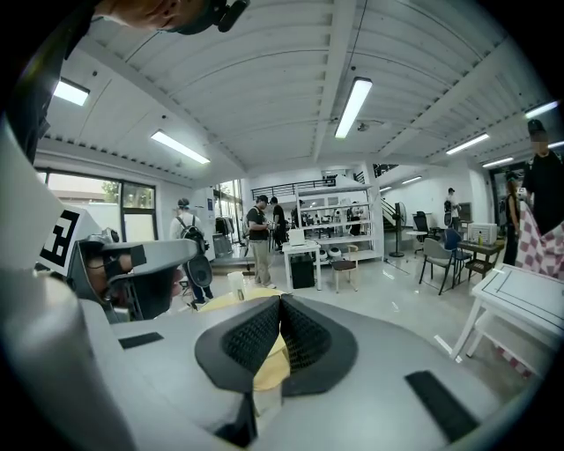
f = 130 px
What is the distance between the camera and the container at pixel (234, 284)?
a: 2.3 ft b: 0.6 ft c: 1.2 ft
a
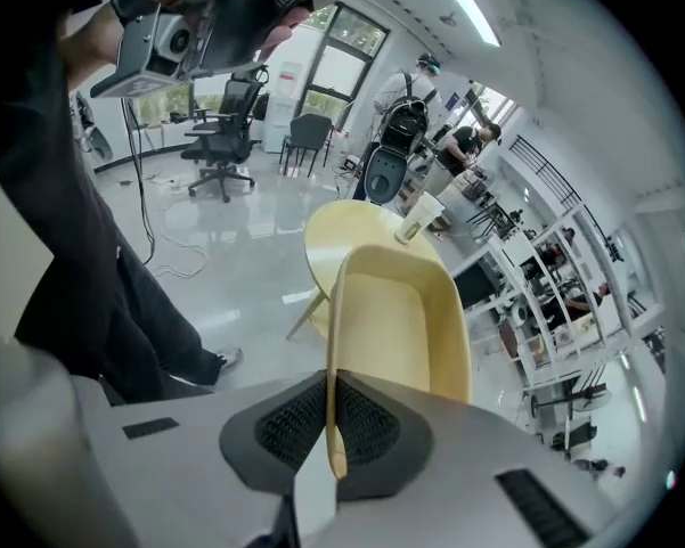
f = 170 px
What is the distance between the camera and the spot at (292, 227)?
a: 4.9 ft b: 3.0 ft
a
